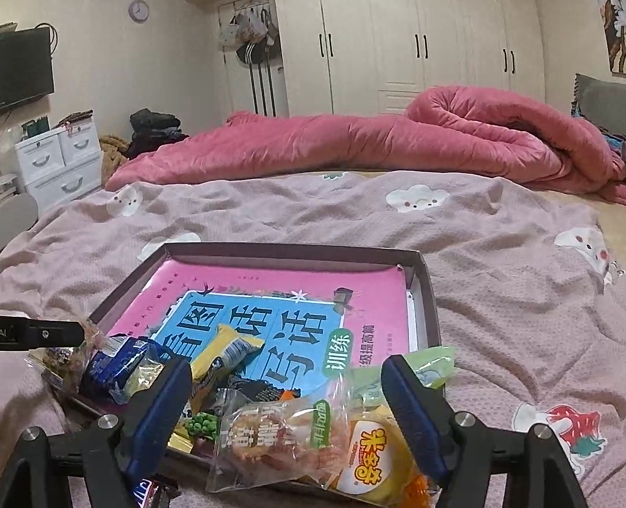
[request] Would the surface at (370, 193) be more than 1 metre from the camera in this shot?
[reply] No.
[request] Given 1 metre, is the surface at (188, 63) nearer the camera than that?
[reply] No.
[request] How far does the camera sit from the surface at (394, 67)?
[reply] Approx. 2.08 metres.
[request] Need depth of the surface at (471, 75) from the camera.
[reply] Approx. 1.93 metres.
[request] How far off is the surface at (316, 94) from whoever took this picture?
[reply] Approx. 2.34 metres.
